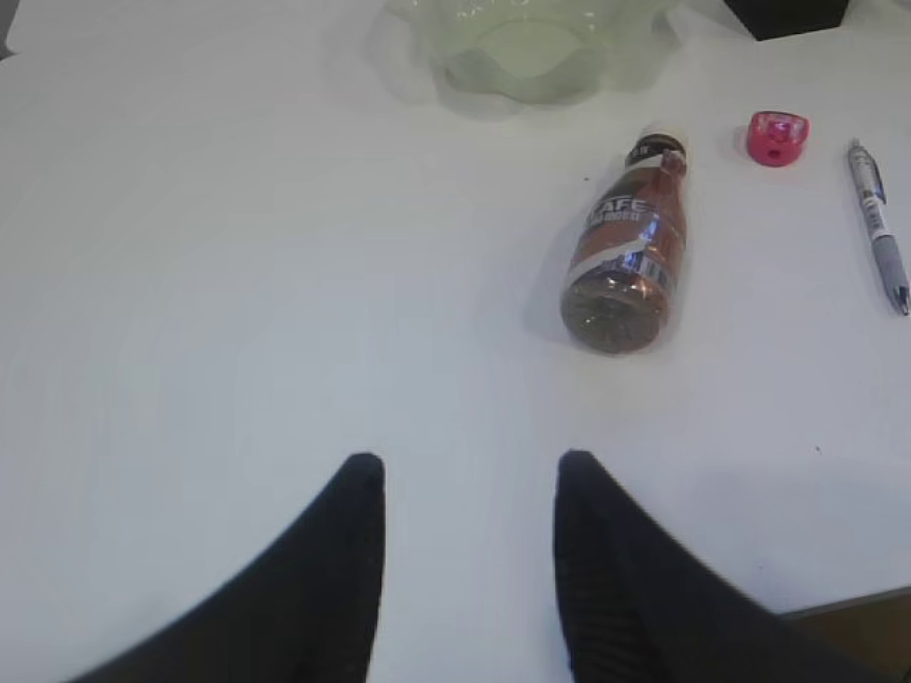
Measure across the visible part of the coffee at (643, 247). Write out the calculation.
Actual size ≈ 5.5 cm
Endpoints: (584, 230), (682, 258)
Size in pixels = √((682 - 584)² + (258 - 230)²) = 102 px
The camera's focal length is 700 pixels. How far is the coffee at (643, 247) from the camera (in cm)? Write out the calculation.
Distance = focal length · actual size / size in pixels = 700 · 5.5 / 102 = 37.7 cm
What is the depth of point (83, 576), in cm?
34.6
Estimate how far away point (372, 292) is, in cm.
44.2
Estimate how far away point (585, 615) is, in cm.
9.8
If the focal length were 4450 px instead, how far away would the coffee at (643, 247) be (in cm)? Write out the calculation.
Distance = focal length · actual size / size in pixels = 4450 · 5.5 / 102 = 240.0 cm
